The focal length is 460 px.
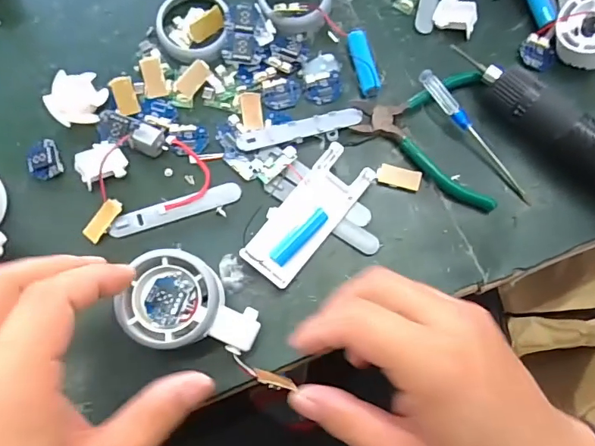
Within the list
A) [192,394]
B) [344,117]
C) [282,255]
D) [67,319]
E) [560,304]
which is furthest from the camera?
[560,304]

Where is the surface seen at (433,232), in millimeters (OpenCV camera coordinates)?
(101, 8, 335)

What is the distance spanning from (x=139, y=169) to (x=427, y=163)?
0.213m

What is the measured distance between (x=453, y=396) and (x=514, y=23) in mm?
330

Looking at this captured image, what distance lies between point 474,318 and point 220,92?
25.0 centimetres

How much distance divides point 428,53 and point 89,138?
272 millimetres

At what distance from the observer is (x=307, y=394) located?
0.229 metres

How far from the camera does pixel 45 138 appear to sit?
0.350 meters

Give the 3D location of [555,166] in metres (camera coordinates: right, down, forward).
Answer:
(0.192, -0.041, 0.338)

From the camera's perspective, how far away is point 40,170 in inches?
13.52

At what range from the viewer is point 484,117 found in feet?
1.182

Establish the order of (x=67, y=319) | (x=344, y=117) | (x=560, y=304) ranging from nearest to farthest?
(x=67, y=319) → (x=344, y=117) → (x=560, y=304)

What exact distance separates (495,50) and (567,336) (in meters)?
0.495

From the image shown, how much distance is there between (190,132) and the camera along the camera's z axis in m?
0.354

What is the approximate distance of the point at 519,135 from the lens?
343mm

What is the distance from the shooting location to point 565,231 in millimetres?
338

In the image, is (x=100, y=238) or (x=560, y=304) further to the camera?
(x=560, y=304)

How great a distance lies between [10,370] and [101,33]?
287mm

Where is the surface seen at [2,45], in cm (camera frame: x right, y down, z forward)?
(-22.4, -13.5, 37.4)

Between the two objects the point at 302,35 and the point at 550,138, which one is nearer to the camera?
the point at 550,138

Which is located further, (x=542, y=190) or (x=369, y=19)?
(x=369, y=19)

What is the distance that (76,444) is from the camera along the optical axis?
0.190 meters

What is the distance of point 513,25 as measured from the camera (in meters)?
0.385
